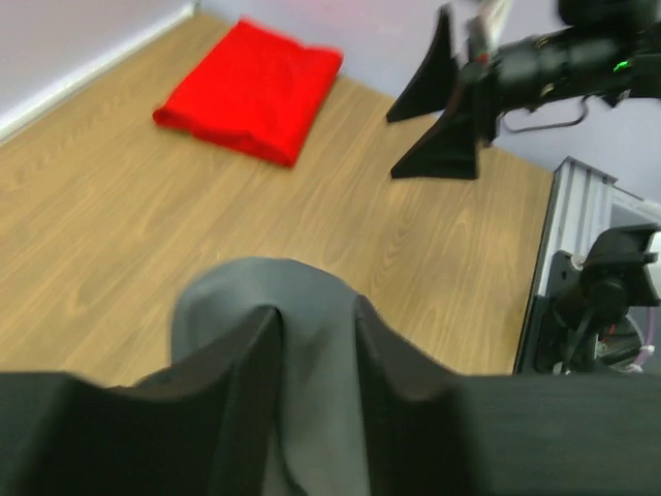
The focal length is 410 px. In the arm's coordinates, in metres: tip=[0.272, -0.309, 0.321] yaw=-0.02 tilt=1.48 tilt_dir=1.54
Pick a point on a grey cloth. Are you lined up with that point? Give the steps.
Grey cloth: at (315, 459)
Where the gripper would land if it went straight down: (314, 308)
Gap right in the picture ≈ 0.005 m
Gap up in the picture ≈ -0.048 m
Picture right, in the arm's axes = (cos(yaw), sin(yaw)) = (cos(-0.02), sin(-0.02)) = (1.000, -0.020)
Picture up, in the arm's axes = (-sin(yaw), cos(yaw)) = (0.020, 1.000)
Move = gap right × picture right + gap up × picture up = 0.005 × (1.000, -0.020) + (-0.048) × (0.020, 1.000) = (0.004, -0.048) m
Target = tip + move = (0.272, -0.309) + (0.004, -0.048) = (0.276, -0.357) m
Distance to move = √(0.004² + (-0.048)²) = 0.048 m
Lined up (within 0.02 m)? 0.048 ≥ 0.02, so no
